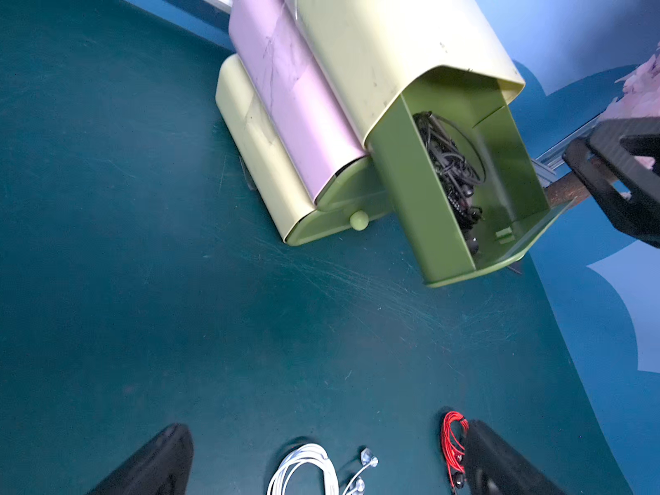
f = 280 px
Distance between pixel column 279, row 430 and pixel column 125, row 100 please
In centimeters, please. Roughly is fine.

Approximately 35 centimeters.

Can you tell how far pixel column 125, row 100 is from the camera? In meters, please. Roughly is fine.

Approximately 0.30 meters.

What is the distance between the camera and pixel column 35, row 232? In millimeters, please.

Approximately 218 millimeters.

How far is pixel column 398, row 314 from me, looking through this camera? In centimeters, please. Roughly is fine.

Approximately 37 centimeters.

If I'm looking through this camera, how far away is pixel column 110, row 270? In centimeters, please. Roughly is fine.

Approximately 23 centimeters.

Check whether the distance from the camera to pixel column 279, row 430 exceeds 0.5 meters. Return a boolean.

False

